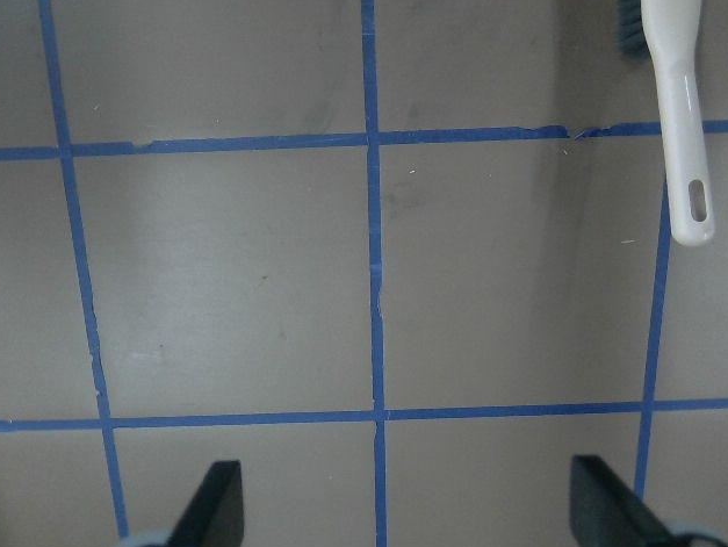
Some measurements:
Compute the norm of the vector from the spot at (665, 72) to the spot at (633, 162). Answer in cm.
8.7cm
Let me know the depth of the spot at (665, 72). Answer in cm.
35.5cm
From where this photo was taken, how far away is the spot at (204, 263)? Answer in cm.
45.0cm
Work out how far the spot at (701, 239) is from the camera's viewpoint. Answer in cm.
35.1cm
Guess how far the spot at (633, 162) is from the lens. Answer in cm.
42.8cm
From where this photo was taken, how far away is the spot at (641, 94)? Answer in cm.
41.5cm
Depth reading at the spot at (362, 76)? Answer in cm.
41.4cm
